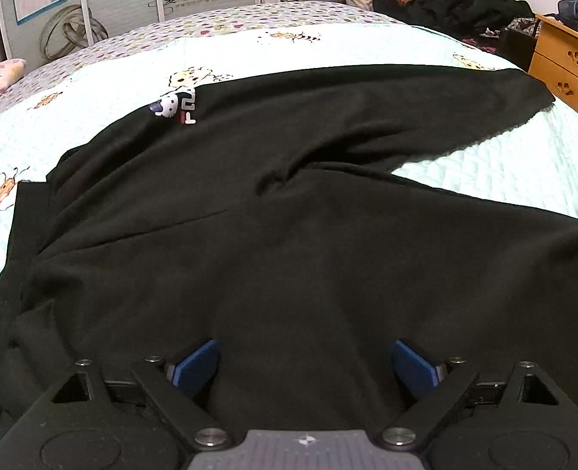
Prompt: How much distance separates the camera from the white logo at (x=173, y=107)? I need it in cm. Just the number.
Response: 31.2

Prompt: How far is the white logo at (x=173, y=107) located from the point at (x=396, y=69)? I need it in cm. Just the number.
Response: 32.1

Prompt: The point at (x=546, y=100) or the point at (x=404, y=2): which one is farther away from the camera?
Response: point at (x=404, y=2)

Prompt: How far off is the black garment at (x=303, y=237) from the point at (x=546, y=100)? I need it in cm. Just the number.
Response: 59.6

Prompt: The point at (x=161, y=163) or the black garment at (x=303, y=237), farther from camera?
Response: point at (x=161, y=163)

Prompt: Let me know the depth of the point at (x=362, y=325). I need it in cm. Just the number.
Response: 14.9

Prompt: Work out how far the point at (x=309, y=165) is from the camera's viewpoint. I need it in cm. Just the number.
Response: 24.8

